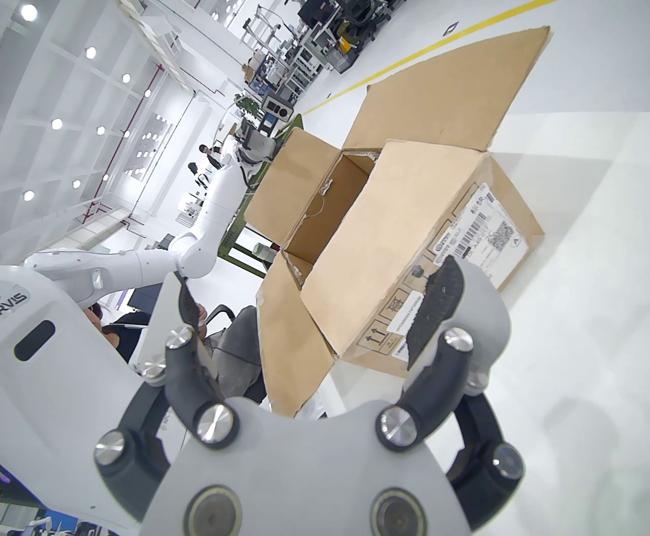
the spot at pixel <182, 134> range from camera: 19 ft.
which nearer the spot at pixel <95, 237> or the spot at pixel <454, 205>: The spot at pixel <454, 205>.
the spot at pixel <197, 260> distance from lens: 2 ft.
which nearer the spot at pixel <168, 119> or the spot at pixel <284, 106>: The spot at pixel <284, 106>.
